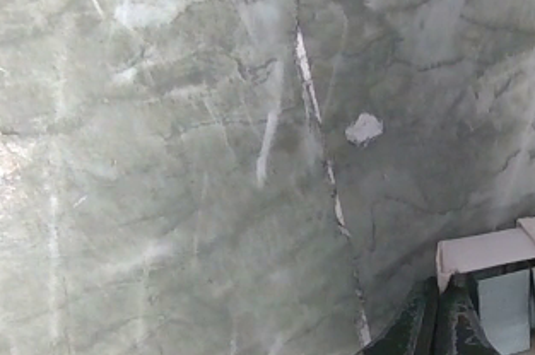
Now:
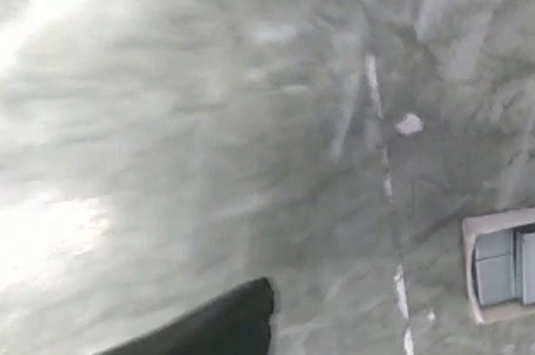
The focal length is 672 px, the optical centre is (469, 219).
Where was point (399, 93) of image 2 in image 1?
[344, 85]
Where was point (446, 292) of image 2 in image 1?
hidden
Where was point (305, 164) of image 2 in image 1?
[216, 195]
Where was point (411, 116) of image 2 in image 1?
[364, 117]
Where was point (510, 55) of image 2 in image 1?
[502, 21]
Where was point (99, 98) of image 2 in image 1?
out of view
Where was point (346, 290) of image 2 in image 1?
[291, 348]
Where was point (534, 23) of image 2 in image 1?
out of view
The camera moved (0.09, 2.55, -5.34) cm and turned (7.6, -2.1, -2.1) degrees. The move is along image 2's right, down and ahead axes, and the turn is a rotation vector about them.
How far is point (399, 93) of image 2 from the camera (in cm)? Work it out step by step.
Same point in image 1: (344, 85)
Lens distortion: small
Without the rotation = (344, 85) rotated by (-7.6, 2.1, 2.1) degrees = (375, 172)
Parallax in y = 172 − 93 = 79 px
Pixels from centre = 172 − 219 = -47 px
Depth = (focal length × move down − pixels from centre × move ahead) / parallax = (672 × 2.55 − (-47) × (-5.34)) / 79 = (1713.6 − 250.98) / 79 = 1462.62 / 79 = 18.5 cm
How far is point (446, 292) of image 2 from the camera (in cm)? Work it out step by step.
Same point in image 1: hidden, so can't triangulate
Depth ≈ 20.9 cm
